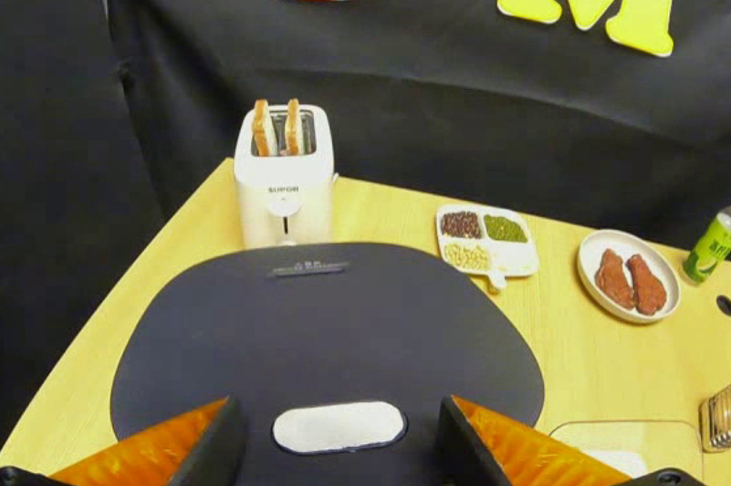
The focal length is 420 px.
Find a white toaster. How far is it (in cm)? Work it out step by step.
Position in the image: (284, 190)
Edges: (234, 176), (334, 168)
Size in the image = sqrt((334 - 234)**2 + (176 - 168)**2) = 100 px
True size ~ 11.0 cm
Depth = focal length * true size / size in the image = 420 * 11.0 / 100 = 46.2 cm
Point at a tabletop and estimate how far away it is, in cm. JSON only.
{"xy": [633, 366], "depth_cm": 41.5}
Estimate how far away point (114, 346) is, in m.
0.398
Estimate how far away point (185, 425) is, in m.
0.120
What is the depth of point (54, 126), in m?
0.572
